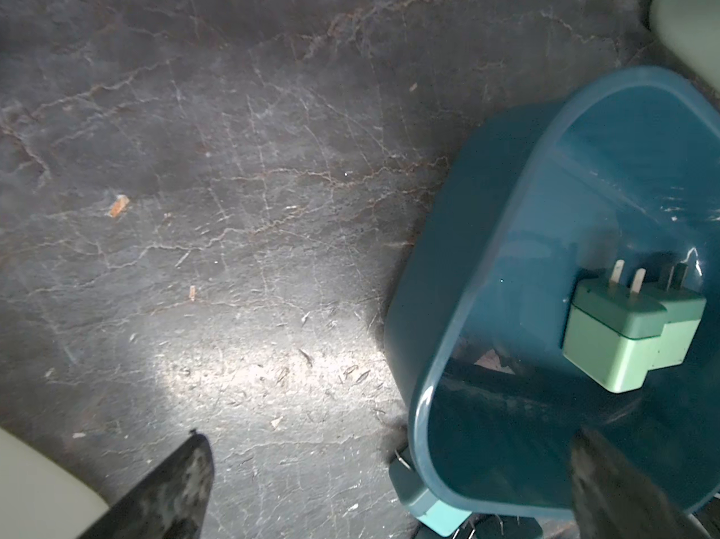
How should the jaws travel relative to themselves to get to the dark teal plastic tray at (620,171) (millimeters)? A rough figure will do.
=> right: 126 / up: 33 / forward: 138
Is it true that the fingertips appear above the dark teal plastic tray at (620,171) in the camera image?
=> no
